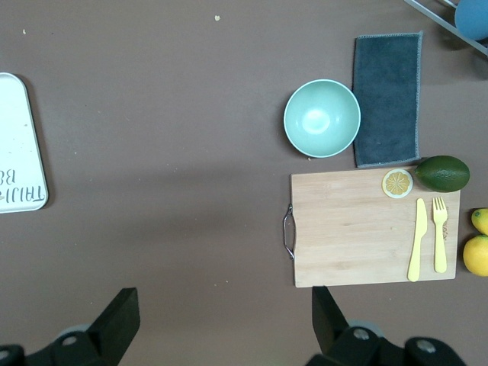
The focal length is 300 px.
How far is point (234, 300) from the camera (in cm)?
62.5
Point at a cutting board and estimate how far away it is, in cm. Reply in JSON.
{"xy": [374, 226], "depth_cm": 58.7}
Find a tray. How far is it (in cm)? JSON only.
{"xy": [19, 152], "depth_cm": 57.2}
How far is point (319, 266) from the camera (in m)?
0.603
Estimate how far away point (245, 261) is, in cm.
61.0
